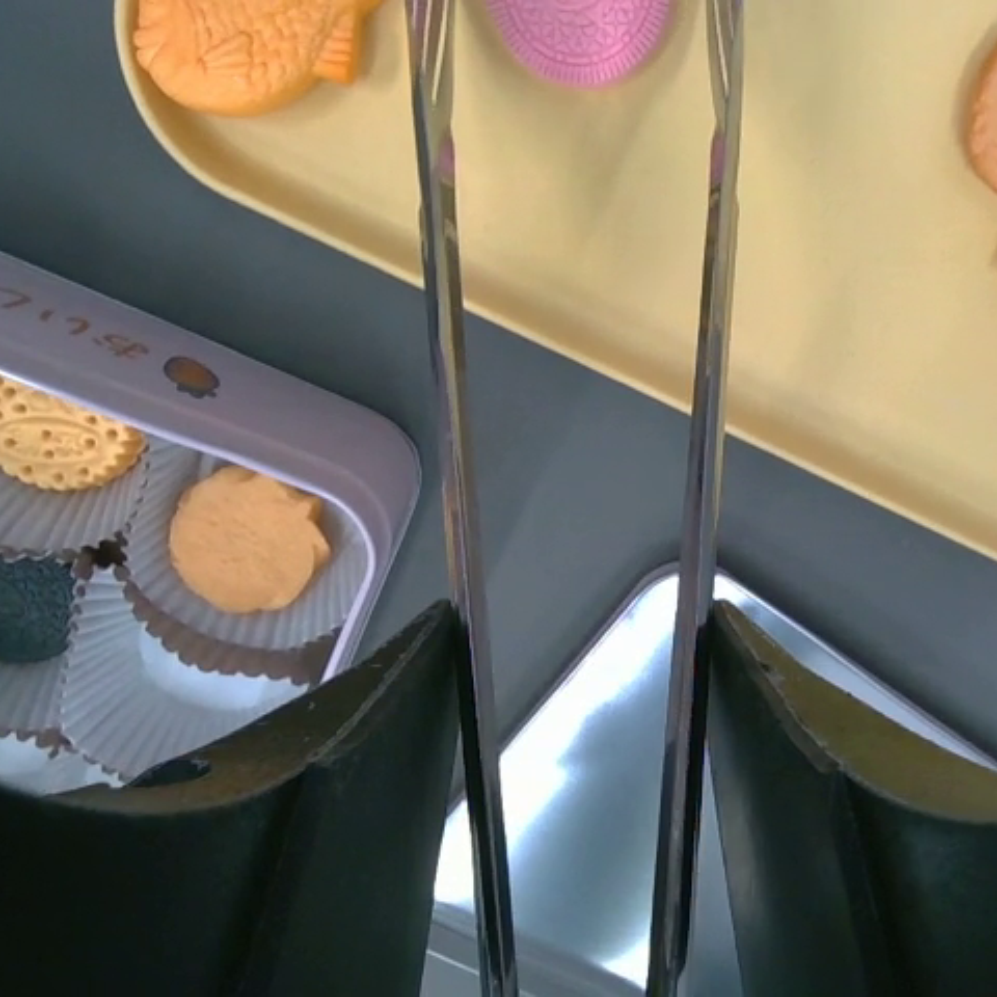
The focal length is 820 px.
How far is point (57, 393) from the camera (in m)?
0.17
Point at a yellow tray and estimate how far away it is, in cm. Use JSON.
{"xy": [937, 389], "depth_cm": 23.5}
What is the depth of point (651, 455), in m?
0.24
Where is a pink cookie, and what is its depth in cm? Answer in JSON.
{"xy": [582, 42], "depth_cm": 19.2}
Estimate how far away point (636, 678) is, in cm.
27.2
